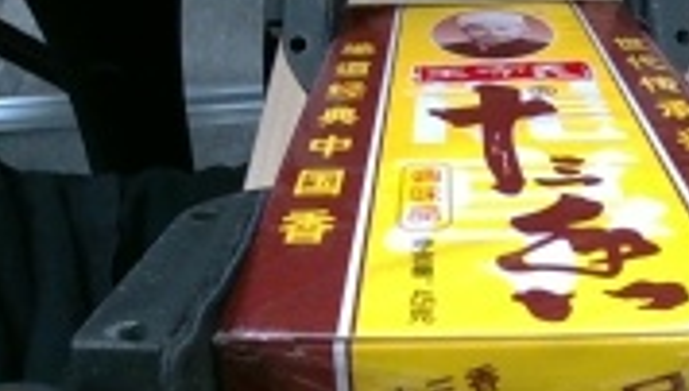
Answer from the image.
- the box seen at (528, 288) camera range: 7.8 centimetres.
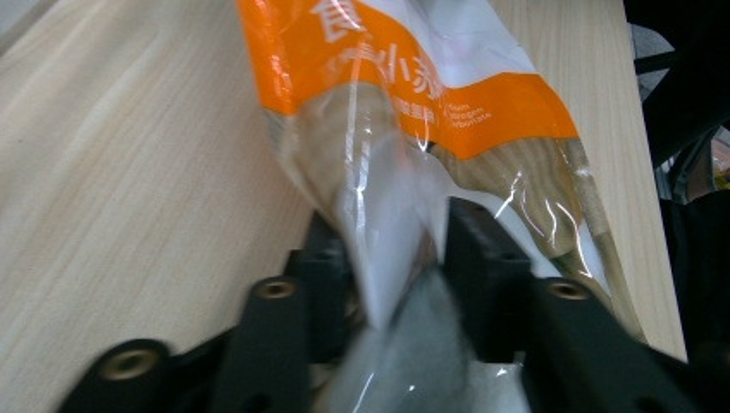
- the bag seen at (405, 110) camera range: 10.4 centimetres.
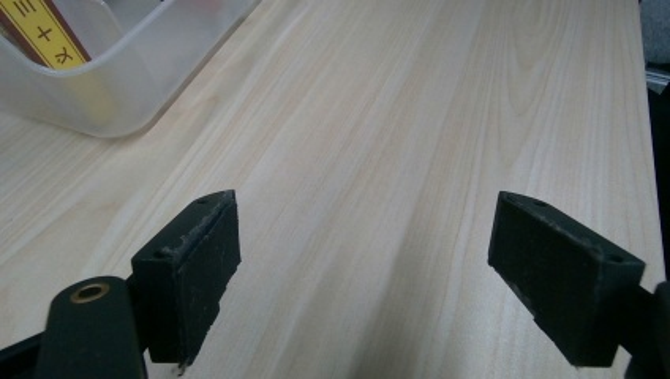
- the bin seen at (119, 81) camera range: 15.5 centimetres.
